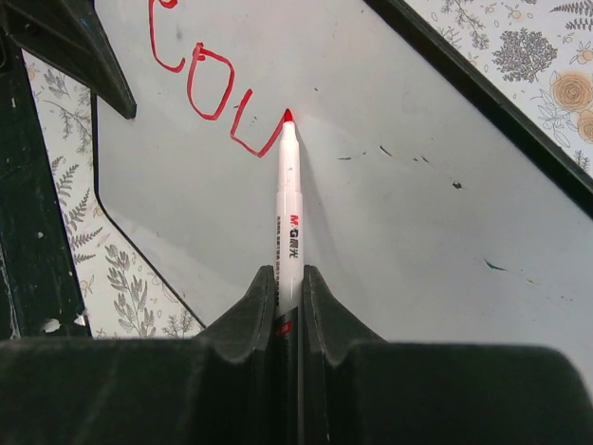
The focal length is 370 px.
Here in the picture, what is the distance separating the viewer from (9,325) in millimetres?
352

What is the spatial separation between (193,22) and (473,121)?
0.12 metres

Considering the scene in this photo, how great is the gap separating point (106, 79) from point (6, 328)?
29.1cm

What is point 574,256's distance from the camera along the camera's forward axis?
106 millimetres

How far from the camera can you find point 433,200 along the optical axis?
0.406ft

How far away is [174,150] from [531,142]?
176 mm

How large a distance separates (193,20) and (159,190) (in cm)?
12.5

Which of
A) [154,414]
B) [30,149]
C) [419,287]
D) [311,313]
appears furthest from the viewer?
[30,149]

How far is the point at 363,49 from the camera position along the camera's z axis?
0.374 ft

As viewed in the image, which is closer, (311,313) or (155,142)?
(311,313)

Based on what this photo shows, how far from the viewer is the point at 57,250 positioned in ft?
1.20

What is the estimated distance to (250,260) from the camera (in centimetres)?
22.0

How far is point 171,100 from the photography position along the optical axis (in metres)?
0.19

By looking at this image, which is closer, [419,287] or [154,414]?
[154,414]

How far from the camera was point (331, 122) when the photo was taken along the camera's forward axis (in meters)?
0.13

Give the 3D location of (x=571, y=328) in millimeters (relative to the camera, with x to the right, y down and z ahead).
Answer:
(88, 34, 118)

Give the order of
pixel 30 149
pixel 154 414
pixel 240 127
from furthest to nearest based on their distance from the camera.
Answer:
1. pixel 30 149
2. pixel 240 127
3. pixel 154 414

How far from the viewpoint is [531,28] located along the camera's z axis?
0.38m

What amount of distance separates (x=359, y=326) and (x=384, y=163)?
0.06 m

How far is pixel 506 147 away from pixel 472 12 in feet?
1.21

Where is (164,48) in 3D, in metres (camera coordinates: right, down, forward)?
(-0.062, -0.081, 0.174)

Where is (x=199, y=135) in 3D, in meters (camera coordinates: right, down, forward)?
(-0.049, -0.044, 0.190)

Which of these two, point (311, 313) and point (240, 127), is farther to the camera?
point (240, 127)
